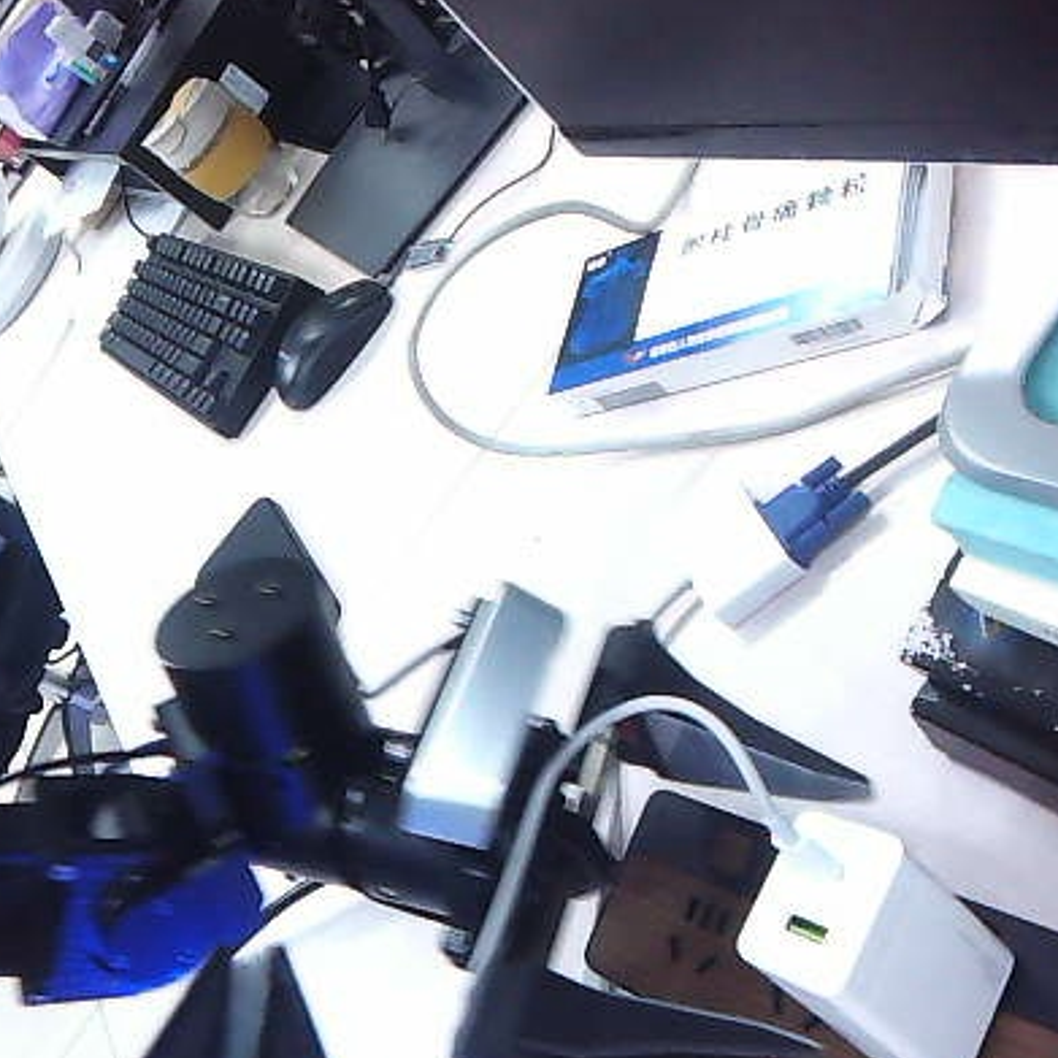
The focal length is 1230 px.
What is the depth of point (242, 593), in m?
0.423
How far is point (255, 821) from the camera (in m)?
0.428
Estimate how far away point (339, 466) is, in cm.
81.7
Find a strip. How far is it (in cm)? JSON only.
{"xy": [1051, 1051], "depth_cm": 32.5}
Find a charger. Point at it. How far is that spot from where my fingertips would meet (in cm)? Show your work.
Where the fingertips would meet: pixel (246, 967), depth ≈ 9.6 cm
Charger: pixel (872, 945), depth ≈ 30.6 cm
Forward = object depth - fingertip depth = 30.6 - 9.6 = 21.0 cm
Right of the fingertips ≈ 13.5 cm
Down from the fingertips ≈ 7.6 cm
Total distance = sqrt(forward^2 + right^2 + down^2) = sqrt(21.0^2 + 13.5^2 + 7.6^2) = 26.1 cm
